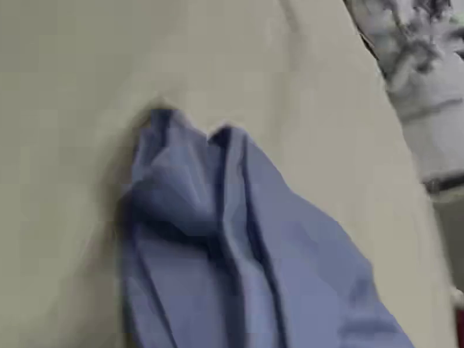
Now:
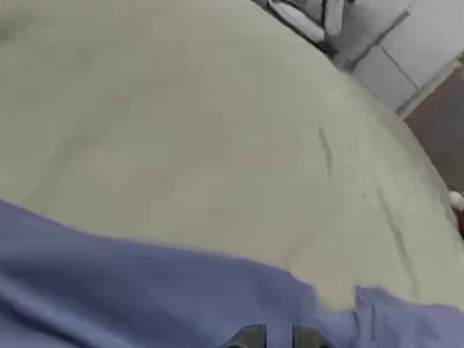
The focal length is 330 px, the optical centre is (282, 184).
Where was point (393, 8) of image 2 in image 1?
[451, 90]
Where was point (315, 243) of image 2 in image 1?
[417, 320]
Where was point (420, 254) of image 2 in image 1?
[440, 339]
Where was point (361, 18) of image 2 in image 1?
[421, 87]
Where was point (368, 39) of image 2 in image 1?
[416, 107]
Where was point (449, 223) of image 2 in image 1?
[449, 315]
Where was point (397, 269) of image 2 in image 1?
out of view
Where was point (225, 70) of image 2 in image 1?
[382, 147]
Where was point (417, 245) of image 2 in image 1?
[440, 331]
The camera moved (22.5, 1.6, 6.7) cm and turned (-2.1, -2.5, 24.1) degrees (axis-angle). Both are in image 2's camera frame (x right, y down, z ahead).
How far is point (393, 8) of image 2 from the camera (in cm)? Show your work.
In image 1: (451, 90)
Lens distortion: too large to triangulate
Depth by eye ≈ 326.8 cm
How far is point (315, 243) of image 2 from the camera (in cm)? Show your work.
In image 1: (417, 320)
Lens distortion: too large to triangulate
Depth by eye ≈ 33.2 cm
